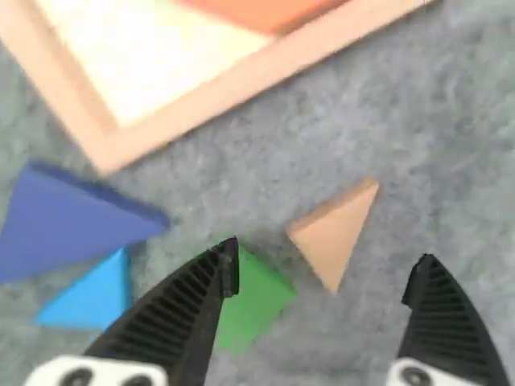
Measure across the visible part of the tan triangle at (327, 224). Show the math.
True span ≈ 2.2 cm
Edges: (305, 216), (357, 237)
Span in pixels = √((357 - 305)² + (237 - 216)²) = 56 px
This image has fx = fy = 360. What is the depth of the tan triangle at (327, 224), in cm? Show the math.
Depth = focal length × true span / span in pixels = 360 × 2.2 / 56 = 14.1 cm
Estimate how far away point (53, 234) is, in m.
0.12
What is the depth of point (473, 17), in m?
0.12
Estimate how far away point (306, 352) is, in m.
0.17
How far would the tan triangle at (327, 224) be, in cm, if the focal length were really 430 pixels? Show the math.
Depth = focal length × true span / span in pixels = 430 × 2.2 / 56 = 16.9 cm
